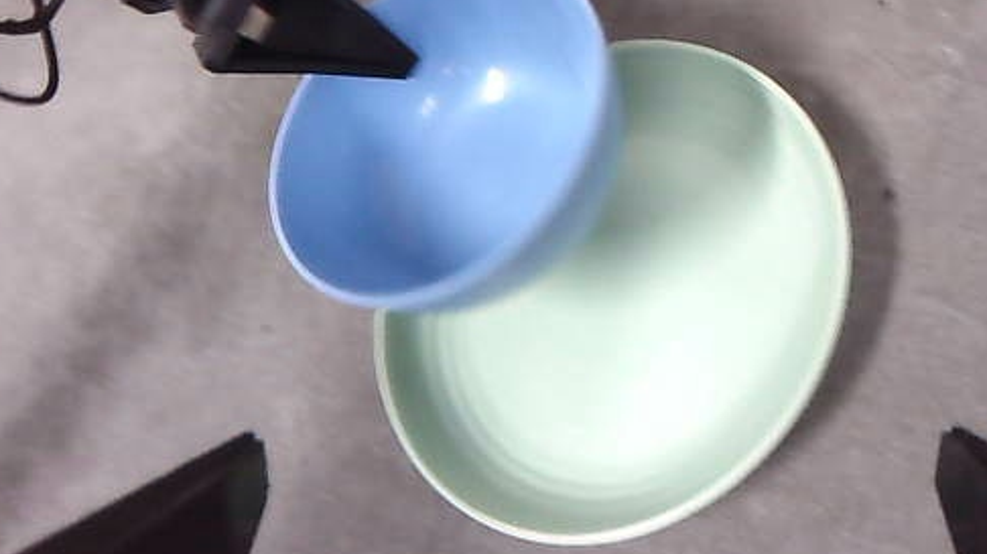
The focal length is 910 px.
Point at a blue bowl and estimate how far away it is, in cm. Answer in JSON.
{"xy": [425, 191], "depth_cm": 36.8}
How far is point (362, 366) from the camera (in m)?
0.42
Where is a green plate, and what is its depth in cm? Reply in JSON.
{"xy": [587, 406], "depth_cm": 35.5}
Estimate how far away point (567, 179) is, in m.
0.29
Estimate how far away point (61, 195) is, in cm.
57.0
